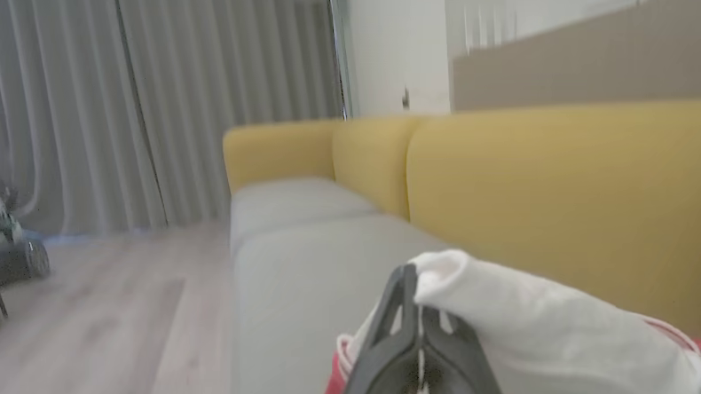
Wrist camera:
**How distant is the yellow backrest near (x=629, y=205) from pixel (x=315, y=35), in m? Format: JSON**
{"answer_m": 3.28}

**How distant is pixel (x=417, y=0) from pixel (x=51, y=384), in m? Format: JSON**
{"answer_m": 1.96}

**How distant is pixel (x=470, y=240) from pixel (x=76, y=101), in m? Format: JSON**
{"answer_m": 3.10}

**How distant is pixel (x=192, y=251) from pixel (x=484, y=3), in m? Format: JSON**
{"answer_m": 2.04}

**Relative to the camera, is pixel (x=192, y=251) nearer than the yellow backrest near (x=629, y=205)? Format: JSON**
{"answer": false}

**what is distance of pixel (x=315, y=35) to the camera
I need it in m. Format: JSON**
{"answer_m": 3.54}

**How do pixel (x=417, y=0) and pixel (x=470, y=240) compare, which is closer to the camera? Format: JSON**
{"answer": "pixel (x=470, y=240)"}

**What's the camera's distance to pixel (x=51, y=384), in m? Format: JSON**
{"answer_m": 1.34}

